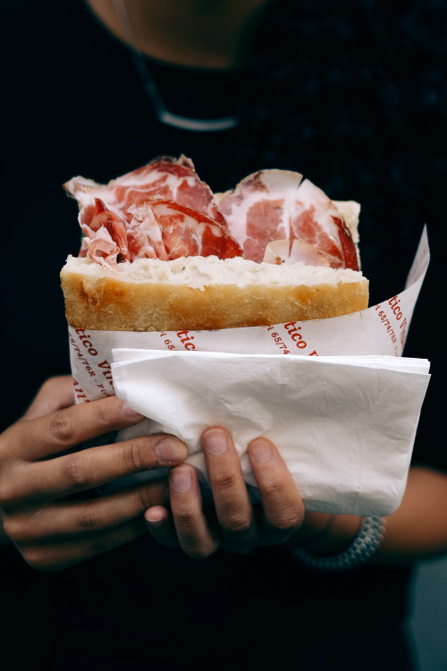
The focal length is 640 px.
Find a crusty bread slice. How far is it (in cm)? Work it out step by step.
Position in the image: (206, 293)
Edges: (63, 293), (366, 291)
Apparent span = √((366 - 63)² + (293 - 291)²) = 303 px
Real span ≈ 16.5 cm
Depth = focal length · real span / apparent span = 640 · 16.5 / 303 = 34.9 cm
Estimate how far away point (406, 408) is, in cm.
34.3
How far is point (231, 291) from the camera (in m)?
0.34
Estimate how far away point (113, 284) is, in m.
0.34
